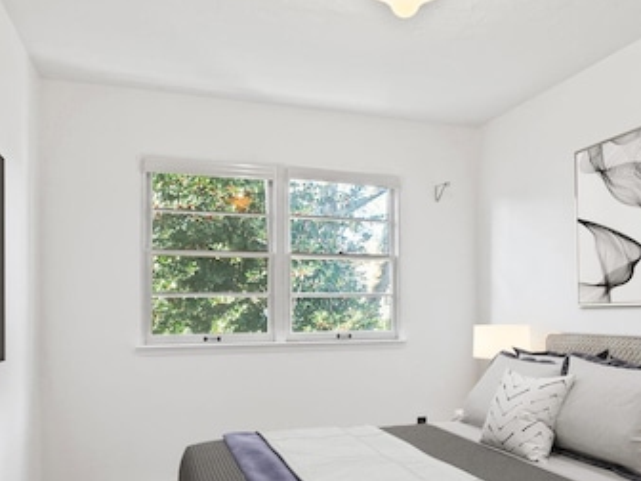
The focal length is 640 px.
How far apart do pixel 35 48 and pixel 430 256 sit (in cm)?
289

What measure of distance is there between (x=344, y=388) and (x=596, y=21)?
2.90 m

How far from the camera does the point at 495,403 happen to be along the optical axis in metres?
2.83

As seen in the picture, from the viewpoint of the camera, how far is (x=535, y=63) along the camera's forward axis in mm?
3782

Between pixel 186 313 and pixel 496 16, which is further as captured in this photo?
pixel 186 313

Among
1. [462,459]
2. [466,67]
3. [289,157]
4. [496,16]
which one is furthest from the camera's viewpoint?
[289,157]

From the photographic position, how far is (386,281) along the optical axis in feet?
16.1

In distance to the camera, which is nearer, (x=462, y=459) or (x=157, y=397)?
(x=462, y=459)

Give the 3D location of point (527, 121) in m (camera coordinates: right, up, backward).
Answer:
(1.47, 0.84, -4.42)

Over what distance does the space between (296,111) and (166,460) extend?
2.58 metres

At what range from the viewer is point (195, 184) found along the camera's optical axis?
15.2 feet

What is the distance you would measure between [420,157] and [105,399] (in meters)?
2.84

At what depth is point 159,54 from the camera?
3.91 meters

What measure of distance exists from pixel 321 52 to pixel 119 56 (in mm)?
1167

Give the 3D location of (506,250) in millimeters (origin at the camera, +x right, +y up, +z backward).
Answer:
(1385, -78, -4593)

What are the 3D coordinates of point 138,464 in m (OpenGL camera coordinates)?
(-1.17, -1.48, -4.27)

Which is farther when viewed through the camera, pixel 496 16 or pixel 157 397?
pixel 157 397

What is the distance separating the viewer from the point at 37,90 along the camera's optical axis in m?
4.28

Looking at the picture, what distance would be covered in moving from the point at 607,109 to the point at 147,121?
116 inches

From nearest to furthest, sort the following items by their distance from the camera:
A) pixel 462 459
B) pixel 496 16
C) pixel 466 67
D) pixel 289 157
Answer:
pixel 462 459 → pixel 496 16 → pixel 466 67 → pixel 289 157

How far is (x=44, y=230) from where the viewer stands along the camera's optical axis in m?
4.32

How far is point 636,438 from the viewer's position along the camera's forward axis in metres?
2.17

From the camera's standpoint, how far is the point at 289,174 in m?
4.72
